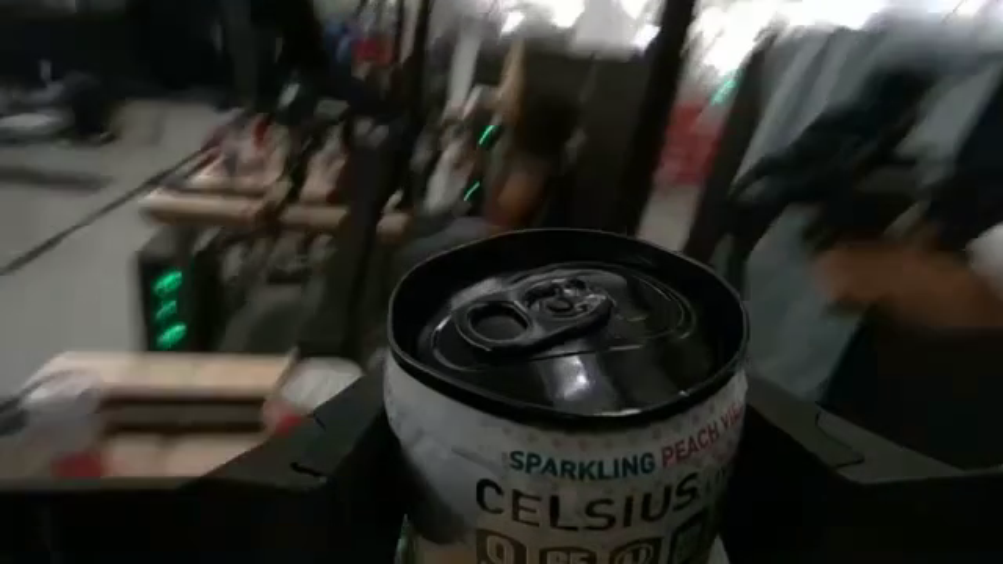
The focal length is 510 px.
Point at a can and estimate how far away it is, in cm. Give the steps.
Position in the image: (566, 375)
Opposite edges: (384, 397), (743, 397)
Apparent span = 743 − 384 = 359 px
Real span ≈ 5.3 cm
Distance = focal length × real span ÷ apparent span = 510 × 5.3 ÷ 359 = 7.5 cm
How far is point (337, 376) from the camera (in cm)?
34.8
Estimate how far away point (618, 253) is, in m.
0.098
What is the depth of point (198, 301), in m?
1.861
